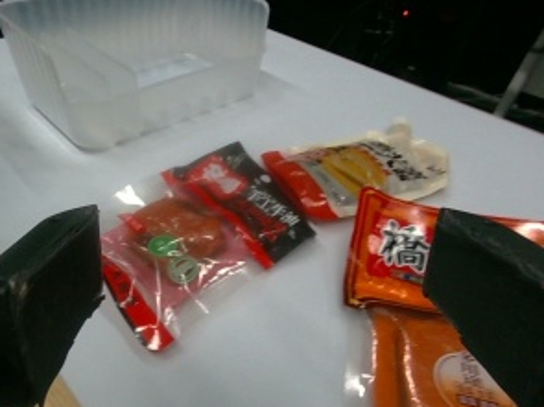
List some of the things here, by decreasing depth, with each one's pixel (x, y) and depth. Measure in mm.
yellow red snack pouch: [325, 181], 308 mm
clear red snack packet: [227, 181], 306 mm
clear red snack packet: [163, 262], 236 mm

